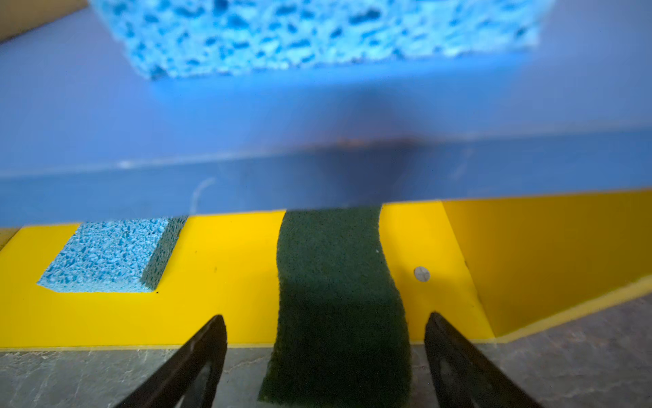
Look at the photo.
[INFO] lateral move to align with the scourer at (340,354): 1 cm right.
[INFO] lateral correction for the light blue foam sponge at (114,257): Left.
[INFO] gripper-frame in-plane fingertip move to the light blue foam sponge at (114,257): 14 cm left and 2 cm down.
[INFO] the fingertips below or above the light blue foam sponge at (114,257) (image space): Below.
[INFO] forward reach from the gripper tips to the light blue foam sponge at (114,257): 7 cm.
